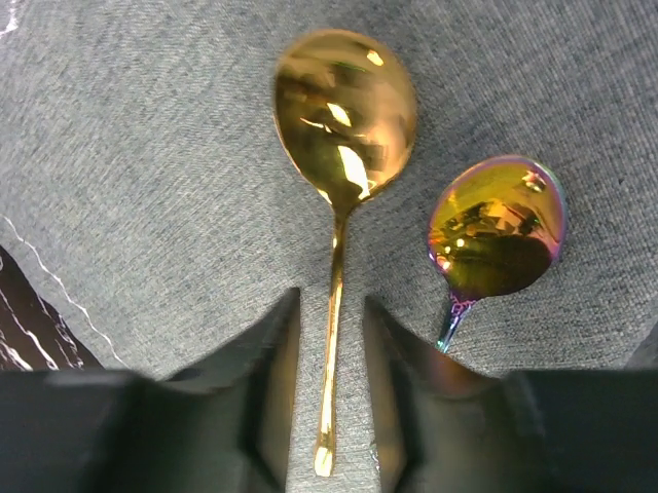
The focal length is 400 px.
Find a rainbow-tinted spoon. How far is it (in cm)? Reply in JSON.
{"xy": [497, 233], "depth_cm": 10.0}
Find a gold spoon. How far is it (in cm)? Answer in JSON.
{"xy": [343, 89], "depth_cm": 10.1}
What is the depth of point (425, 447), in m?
0.055
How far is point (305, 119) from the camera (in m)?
0.109
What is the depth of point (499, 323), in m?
0.129
